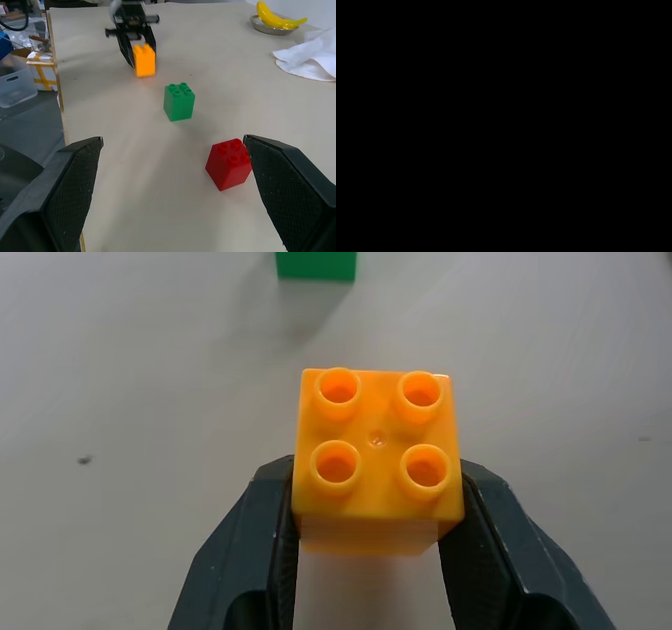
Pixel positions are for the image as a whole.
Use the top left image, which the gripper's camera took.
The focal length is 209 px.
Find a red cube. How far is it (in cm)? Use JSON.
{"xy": [228, 164], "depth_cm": 18.4}
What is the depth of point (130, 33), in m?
0.358
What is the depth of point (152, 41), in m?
0.368
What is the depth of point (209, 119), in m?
0.288
